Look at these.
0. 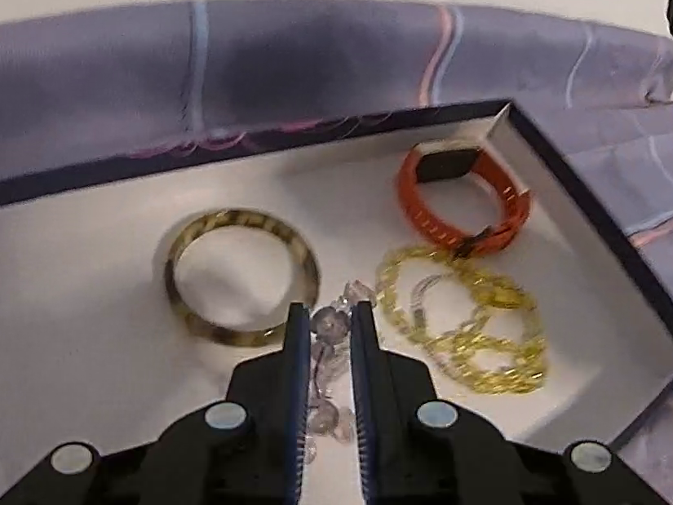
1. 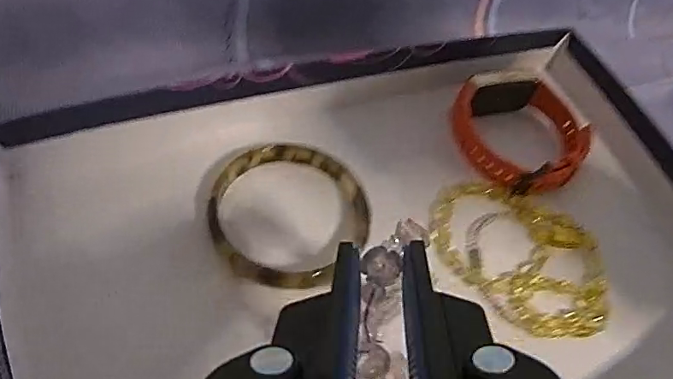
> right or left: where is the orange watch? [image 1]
right
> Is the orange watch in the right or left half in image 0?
right
